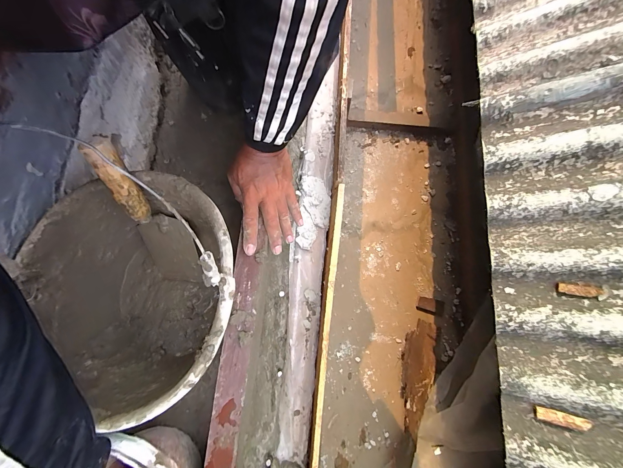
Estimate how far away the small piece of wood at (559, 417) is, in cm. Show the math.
Edges: (533, 410), (592, 427)
Physical span ≈ 6.8 cm
Span in the image = √((592 - 533)² + (427 - 410)²) = 61 px
Focal length ≈ 270 px
Distance = focal length · physical span / span in the image = 270 · 6.8 / 61 = 30.1 cm
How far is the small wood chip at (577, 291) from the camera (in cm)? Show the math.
Edges: (556, 287), (604, 293)
Physical span ≈ 5.8 cm
Span in the image = √((604 - 556)² + (293 - 287)²) = 48 px
Distance = focal length · physical span / span in the image = 270 · 5.8 / 48 = 32.6 cm
